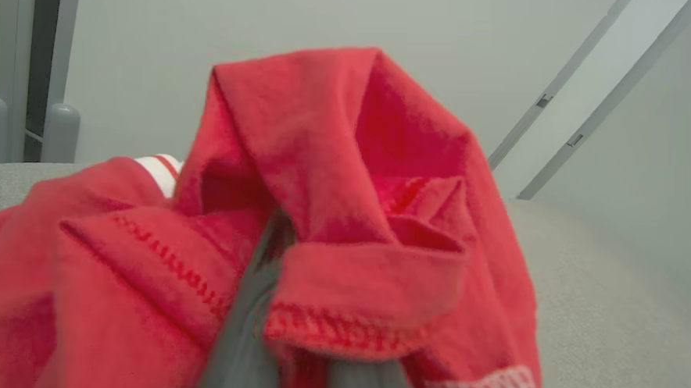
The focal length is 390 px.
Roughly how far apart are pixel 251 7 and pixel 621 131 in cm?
82.6

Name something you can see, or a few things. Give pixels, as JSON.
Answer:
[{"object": "clothing", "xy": [354, 165]}]

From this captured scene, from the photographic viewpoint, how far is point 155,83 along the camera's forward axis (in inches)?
20.54

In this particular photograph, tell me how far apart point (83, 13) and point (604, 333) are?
0.669m

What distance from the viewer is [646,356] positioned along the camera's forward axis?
40.2 cm

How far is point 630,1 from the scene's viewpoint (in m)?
0.873

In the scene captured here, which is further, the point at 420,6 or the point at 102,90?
the point at 420,6

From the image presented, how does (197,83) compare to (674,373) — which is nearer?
(674,373)

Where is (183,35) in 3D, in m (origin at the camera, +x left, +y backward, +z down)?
(0.220, -0.497, -0.216)

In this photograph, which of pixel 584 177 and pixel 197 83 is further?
pixel 584 177

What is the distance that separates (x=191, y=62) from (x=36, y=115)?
219 millimetres

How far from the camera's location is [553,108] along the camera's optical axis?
1007mm

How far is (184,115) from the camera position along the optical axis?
0.580 metres

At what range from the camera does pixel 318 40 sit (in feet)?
2.001

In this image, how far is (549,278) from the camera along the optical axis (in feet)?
1.443

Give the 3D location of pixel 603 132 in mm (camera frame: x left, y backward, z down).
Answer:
(-581, -911, -140)

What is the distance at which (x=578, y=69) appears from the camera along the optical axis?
0.963m

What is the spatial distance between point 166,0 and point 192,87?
0.131m
